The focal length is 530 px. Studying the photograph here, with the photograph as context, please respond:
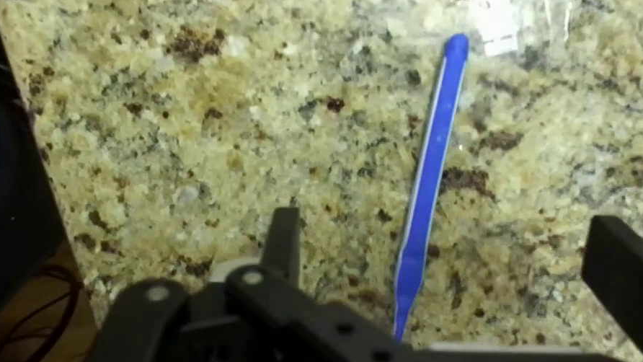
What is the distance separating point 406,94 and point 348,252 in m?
0.078

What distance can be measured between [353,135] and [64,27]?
137 millimetres

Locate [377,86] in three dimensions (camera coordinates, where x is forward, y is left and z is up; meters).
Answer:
(0.232, -0.025, 0.042)

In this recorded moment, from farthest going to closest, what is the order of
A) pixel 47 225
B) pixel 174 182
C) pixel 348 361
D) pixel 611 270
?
pixel 47 225
pixel 174 182
pixel 611 270
pixel 348 361

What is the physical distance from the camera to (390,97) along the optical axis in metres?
0.232

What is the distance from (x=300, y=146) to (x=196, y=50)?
0.205ft

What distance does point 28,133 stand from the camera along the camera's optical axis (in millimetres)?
379

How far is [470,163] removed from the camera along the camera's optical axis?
23.5 centimetres

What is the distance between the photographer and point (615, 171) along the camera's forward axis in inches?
9.11

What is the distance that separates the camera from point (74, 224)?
0.260m

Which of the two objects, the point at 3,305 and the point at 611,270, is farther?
the point at 3,305

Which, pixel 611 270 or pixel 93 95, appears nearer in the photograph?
pixel 611 270

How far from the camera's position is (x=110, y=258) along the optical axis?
262mm

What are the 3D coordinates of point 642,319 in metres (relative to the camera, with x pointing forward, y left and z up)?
(0.128, -0.080, -0.035)

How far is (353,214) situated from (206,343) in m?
0.138

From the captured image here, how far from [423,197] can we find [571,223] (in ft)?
0.230

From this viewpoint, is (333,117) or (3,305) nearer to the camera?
(333,117)

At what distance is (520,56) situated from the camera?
0.736 feet

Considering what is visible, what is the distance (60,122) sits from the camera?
0.250m

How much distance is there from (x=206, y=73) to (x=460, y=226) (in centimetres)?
13.5

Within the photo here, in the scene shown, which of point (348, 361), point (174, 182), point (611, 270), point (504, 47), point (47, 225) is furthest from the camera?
point (47, 225)

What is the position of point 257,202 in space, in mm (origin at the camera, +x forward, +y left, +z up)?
(248, 29, -10)

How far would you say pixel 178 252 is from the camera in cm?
25.8
